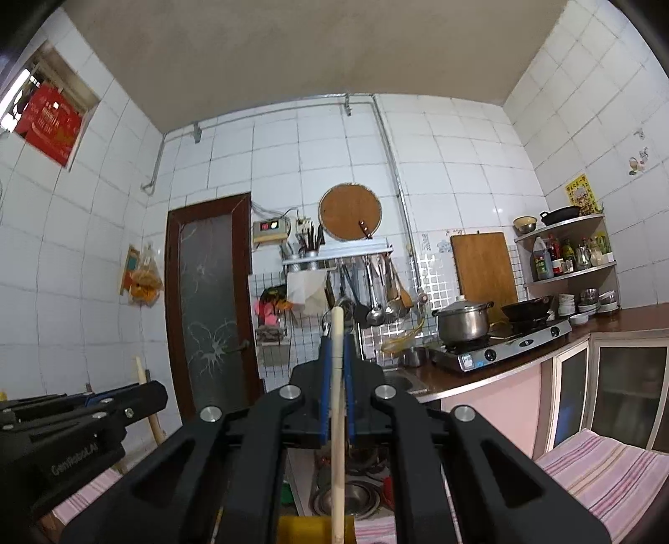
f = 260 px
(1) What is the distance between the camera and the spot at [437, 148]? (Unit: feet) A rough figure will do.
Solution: 5 ft.
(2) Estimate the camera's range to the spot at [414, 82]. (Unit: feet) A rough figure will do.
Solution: 5 ft.
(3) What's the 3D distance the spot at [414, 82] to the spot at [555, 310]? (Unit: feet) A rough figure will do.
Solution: 7 ft.
